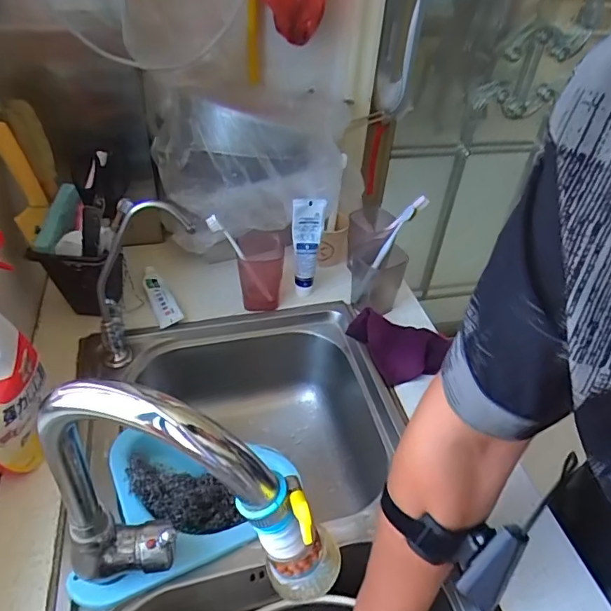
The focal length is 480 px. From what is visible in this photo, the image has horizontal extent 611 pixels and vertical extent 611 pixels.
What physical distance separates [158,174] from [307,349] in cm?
36.1

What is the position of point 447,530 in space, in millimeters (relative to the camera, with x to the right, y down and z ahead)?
(118, 188, 403)

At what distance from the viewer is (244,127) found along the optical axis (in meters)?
0.710

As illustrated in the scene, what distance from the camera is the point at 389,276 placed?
2.530 feet

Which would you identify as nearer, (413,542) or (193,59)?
(413,542)

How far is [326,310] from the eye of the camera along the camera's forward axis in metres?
0.792

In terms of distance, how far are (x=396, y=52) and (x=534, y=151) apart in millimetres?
599

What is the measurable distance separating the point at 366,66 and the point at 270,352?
61.0 cm

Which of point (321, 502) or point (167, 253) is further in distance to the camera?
point (167, 253)

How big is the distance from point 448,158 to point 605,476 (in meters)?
1.155

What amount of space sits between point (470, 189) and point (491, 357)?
1.272m

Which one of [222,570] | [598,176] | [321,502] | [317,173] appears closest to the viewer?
[598,176]

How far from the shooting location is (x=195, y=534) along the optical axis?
0.504 m

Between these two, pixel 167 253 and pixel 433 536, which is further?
pixel 167 253

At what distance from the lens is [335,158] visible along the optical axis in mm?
834

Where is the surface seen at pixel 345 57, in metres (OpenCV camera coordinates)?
(0.080, -0.503, 0.983)

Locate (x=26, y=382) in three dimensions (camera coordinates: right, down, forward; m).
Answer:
(-0.287, 0.080, 0.498)

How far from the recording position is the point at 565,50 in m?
1.216

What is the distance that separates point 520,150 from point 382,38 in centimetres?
69.5

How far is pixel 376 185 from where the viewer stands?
1.241m

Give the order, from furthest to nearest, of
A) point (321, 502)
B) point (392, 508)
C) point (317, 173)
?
1. point (317, 173)
2. point (321, 502)
3. point (392, 508)

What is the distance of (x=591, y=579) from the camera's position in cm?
48.6

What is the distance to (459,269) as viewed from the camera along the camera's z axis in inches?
66.08
